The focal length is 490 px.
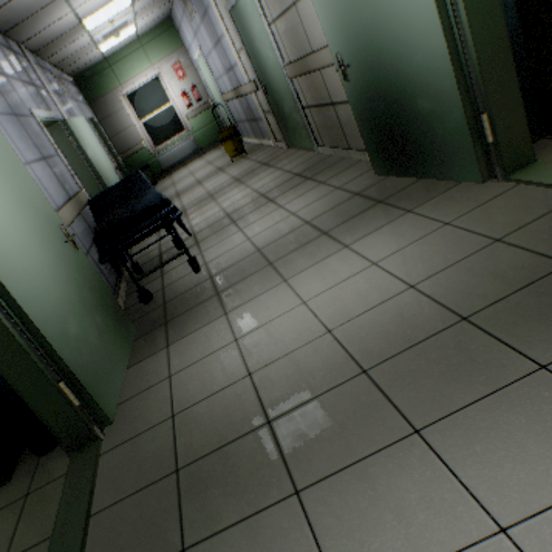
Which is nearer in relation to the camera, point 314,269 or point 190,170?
point 314,269

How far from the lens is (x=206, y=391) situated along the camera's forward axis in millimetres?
2766

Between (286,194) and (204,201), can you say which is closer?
(286,194)

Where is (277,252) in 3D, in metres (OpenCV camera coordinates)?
(-0.01, -0.17, 4.34)

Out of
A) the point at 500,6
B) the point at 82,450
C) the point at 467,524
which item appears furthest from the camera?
the point at 500,6

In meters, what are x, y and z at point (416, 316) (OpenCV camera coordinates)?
(0.68, 0.22, 2.53)

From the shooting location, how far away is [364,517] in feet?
5.17

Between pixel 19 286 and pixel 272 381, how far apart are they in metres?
1.50

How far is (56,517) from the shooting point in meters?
2.24

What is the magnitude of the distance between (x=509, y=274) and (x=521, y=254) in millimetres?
178

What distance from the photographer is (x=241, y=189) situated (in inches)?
298

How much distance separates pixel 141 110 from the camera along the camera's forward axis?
1447cm

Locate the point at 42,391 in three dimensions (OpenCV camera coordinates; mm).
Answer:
(-1329, 657, 2616)

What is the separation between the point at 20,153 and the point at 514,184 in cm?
411

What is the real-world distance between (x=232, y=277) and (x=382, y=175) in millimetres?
1623

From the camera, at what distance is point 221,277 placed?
14.6ft

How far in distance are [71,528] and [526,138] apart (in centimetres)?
345

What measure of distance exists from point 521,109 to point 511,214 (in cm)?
73

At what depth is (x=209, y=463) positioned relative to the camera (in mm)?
2169

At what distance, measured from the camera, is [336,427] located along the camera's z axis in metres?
2.03

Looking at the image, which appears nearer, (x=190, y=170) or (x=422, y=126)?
(x=422, y=126)

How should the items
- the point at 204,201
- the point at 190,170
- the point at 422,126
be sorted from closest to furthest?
the point at 422,126
the point at 204,201
the point at 190,170

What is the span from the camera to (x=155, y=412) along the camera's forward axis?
2818 mm
